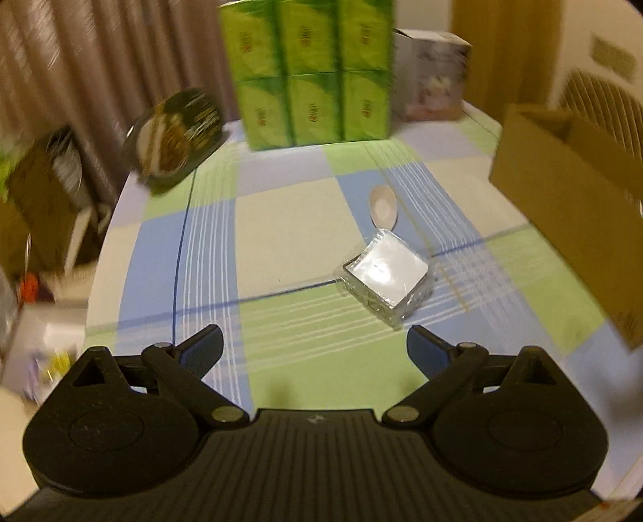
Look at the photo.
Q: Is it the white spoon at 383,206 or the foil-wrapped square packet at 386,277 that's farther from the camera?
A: That would be the white spoon.
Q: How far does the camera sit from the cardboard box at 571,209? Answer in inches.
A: I'd estimate 10.3 in.
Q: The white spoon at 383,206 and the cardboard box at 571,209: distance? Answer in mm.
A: Around 243 mm, point to point.
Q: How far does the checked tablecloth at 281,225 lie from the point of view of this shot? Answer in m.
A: 0.362 m from the camera.
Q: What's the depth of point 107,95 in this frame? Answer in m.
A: Roughly 0.953 m from the viewpoint.
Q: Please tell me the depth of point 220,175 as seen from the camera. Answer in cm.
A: The camera is 44.5 cm from point 220,175.
